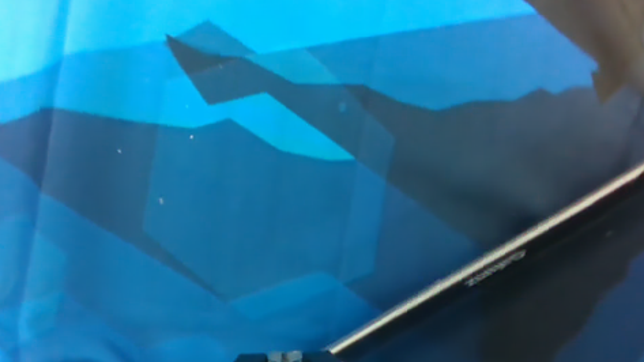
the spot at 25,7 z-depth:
38.6 centimeters
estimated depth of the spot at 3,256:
38.7 centimeters
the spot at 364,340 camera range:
40.9 centimeters
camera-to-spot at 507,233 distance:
47.6 centimeters
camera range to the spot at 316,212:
43.9 centimeters
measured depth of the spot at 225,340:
42.4 centimeters
